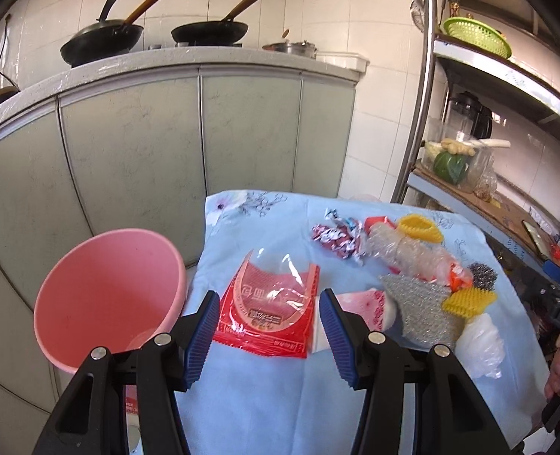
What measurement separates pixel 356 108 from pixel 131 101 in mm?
979

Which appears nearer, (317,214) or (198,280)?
(198,280)

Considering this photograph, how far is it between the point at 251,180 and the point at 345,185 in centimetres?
62.3

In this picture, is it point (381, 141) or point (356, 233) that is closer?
point (356, 233)

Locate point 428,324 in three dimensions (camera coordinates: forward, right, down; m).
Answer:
(0.187, 0.155, 0.098)

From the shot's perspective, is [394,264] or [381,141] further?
[381,141]

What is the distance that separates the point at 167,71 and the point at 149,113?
0.123 meters

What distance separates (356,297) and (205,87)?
2.103 ft

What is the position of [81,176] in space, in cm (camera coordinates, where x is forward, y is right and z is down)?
(42.3, -51.2, -14.0)

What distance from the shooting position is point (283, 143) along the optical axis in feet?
2.780

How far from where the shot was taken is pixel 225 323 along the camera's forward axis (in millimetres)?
188

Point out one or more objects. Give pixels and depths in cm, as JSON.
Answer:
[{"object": "red wrapper", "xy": [269, 312], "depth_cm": 19.1}, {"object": "pink bucket", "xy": [108, 301], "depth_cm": 29.1}, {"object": "blue floral cloth", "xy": [254, 413], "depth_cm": 13.6}, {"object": "crumpled foil wrapper", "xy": [334, 236], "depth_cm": 26.7}]

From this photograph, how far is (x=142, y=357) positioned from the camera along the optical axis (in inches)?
2.31

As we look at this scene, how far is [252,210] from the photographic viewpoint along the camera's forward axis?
356mm

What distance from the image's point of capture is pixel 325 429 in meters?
0.126

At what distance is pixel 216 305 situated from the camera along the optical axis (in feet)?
0.358

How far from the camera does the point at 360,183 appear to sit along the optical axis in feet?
3.794

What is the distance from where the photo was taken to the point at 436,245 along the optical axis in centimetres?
26.2
